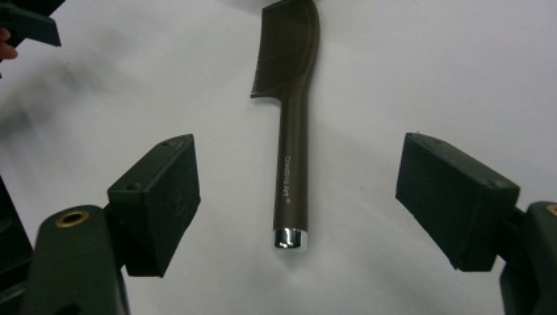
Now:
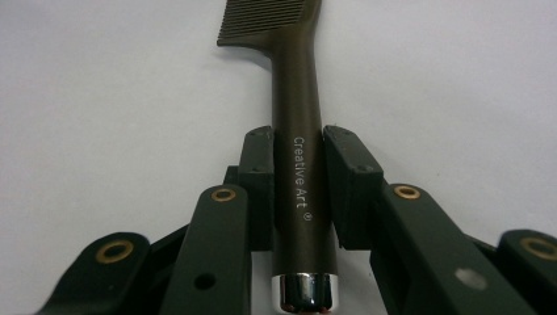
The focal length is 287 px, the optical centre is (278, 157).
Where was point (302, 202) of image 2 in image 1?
[286, 193]
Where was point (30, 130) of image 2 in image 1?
hidden
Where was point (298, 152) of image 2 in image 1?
[287, 166]
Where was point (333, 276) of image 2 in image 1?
[303, 231]
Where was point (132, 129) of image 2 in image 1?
[205, 154]
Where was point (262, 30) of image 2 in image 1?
[276, 84]
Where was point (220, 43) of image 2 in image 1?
[252, 96]
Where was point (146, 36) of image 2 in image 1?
[211, 93]
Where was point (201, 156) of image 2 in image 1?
[242, 169]
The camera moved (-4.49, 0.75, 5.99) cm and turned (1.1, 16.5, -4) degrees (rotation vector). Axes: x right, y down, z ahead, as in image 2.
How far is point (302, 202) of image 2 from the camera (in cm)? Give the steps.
Same point in image 1: (286, 193)
Lens distortion: small
Corrected for the turn = (286, 193) rotated by (-1.1, -16.5, 4) degrees = (199, 198)
Shift in x = 199 - 302 = -103 px
Pixels from centre = 199 - 278 = -79 px
Depth = (focal length · move right - pixels from centre · move ahead) / shift = (287 · (-4.49) - (-79) · 5.99) / (-103) = (-1288.63 - (-473.21)) / (-103) = -815.42 / (-103) = 7.9 cm
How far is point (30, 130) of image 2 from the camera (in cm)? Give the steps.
Same point in image 1: hidden, so can't triangulate
Depth ≈ 12.5 cm
